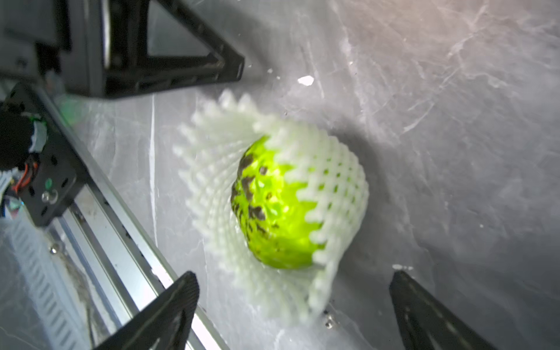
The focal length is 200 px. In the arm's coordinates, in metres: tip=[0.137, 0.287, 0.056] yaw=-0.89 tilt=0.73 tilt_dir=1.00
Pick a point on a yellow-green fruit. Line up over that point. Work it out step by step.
Yellow-green fruit: pixel (267, 207)
Where the gripper would land: (308, 261)
Error right in the picture ≈ -0.006 m
Error up in the picture ≈ 0.033 m
Picture right, in the arm's axes = (cos(yaw), sin(yaw)) = (cos(-0.89), sin(-0.89)) = (0.629, -0.777)
Picture up, in the arm's axes = (-sin(yaw), cos(yaw)) = (0.777, 0.629)
Move = error right * picture right + error up * picture up = -0.006 * (0.629, -0.777) + 0.033 * (0.777, 0.629) = (0.022, 0.025) m
Target = tip + move = (0.137, 0.287) + (0.022, 0.025) = (0.159, 0.312) m
Length of the move = sqrt(0.022^2 + 0.025^2) = 0.033 m
Lined up to begin with (within 0.02 m)? 0.033 >= 0.02, so no
